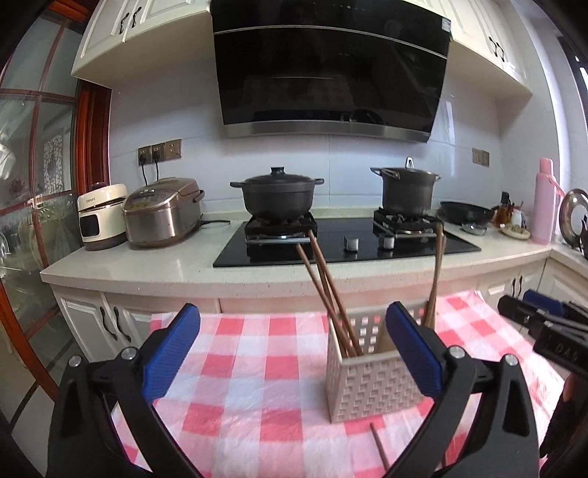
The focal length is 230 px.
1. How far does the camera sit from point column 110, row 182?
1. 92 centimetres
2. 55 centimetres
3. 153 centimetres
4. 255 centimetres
1
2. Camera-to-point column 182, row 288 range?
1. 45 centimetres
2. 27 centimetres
1
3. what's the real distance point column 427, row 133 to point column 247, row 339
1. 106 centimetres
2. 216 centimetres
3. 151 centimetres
1
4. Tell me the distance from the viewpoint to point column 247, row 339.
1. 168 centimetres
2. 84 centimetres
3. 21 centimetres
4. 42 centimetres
4
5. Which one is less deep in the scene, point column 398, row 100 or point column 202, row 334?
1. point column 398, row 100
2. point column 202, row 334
2
